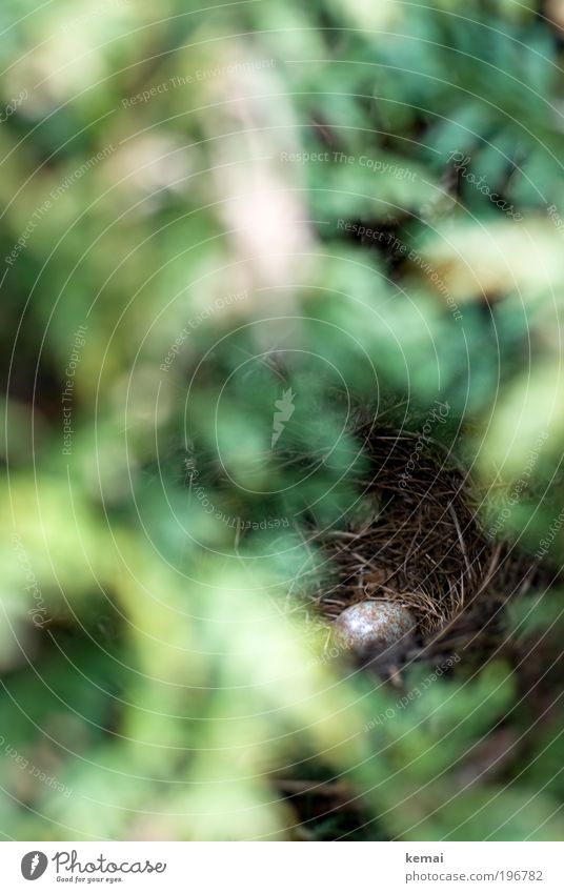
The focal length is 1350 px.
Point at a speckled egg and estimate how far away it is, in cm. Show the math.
Pixel: (373, 627)
Opposite edges: (334, 633), (415, 621)
Apparent size = √((415 − 334)² + (633 − 621)²) = 82 px
Actual size ≈ 2.8 cm
Depth = focal length × actual size ÷ apparent size = 1350 × 2.8 ÷ 82 = 46.1 cm
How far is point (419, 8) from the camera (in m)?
0.420
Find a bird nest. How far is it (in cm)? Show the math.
Pixel: (408, 534)
Opposite edges: (417, 435), (421, 631)
Apparent size = √((421 − 417)² + (631 − 435)²) = 196 px
Actual size ≈ 6.9 cm
Depth = focal length × actual size ÷ apparent size = 1350 × 6.9 ÷ 196 = 47.5 cm
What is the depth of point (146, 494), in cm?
41.0
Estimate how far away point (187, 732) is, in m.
0.393
